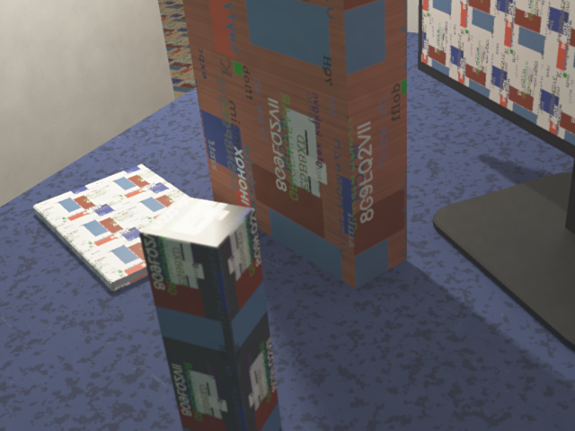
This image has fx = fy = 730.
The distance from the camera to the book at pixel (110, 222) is 69.7 cm.
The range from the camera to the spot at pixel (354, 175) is 53.9 cm.
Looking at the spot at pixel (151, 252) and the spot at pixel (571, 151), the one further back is the spot at pixel (571, 151).
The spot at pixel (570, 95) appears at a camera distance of 56.1 cm.
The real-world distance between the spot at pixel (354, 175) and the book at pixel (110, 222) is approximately 27.2 cm.
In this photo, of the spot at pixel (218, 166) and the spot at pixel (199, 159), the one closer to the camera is the spot at pixel (218, 166).
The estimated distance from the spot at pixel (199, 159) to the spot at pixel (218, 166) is 12.9 cm.
